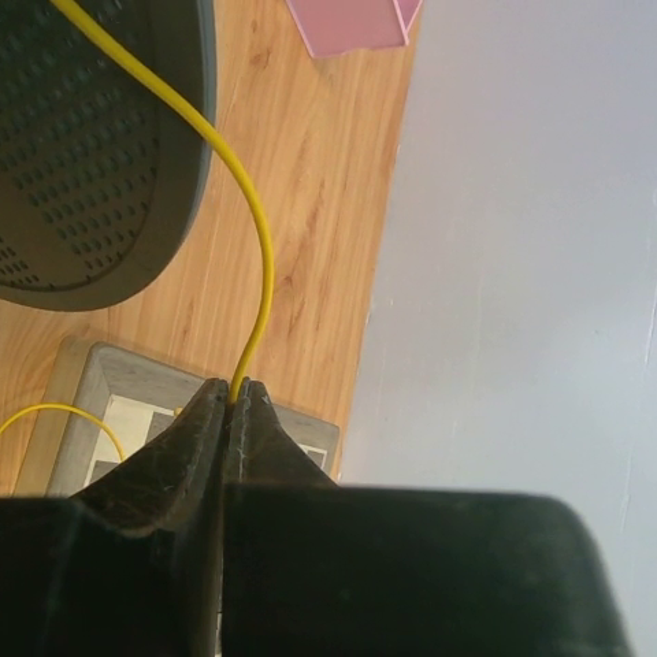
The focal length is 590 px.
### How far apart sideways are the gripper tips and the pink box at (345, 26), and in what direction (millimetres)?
right by 71

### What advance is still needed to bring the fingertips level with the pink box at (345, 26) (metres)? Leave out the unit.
0.334

